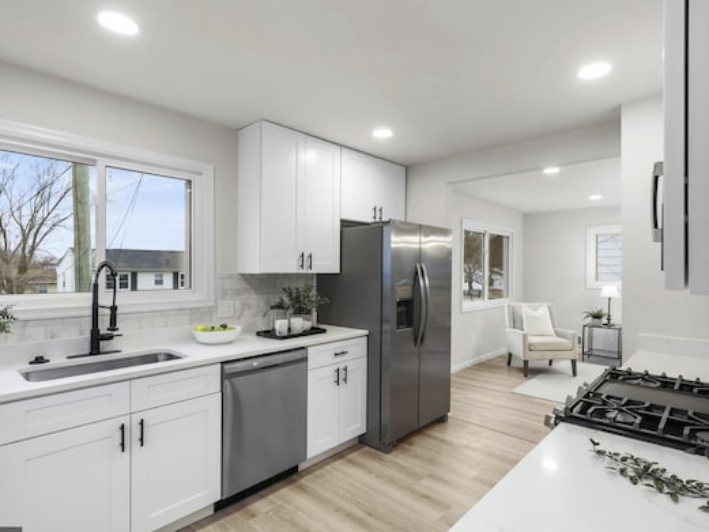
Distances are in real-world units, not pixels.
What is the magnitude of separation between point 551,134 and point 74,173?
341 cm

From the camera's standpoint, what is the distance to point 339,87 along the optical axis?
8.12ft

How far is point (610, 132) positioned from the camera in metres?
3.00

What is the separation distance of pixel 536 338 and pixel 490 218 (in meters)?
2.00

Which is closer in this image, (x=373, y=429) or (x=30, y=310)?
(x=30, y=310)

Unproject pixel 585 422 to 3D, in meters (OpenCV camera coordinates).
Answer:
(0.72, 0.49, 1.26)

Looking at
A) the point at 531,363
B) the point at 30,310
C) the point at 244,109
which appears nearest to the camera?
the point at 30,310

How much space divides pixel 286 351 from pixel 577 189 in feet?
15.2

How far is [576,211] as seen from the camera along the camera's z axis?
22.8 ft

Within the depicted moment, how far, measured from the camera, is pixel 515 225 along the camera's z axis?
7.17m

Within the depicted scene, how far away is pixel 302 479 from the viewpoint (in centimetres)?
271

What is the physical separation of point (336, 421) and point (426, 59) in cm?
244

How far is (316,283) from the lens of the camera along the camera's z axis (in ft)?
12.2

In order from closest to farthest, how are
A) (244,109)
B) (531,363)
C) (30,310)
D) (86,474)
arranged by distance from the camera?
(86,474) < (30,310) < (244,109) < (531,363)

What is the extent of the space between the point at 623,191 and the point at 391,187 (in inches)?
81.6

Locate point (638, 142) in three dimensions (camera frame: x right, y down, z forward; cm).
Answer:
(181, -79, 256)

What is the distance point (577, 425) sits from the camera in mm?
1269

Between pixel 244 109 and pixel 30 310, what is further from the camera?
pixel 244 109

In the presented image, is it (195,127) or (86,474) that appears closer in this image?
(86,474)

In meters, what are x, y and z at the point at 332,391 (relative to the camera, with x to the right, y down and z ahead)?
(-0.15, 0.91, 2.97)

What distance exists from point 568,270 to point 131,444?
6.99m

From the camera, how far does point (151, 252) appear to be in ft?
9.36

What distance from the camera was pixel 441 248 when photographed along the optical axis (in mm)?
3615
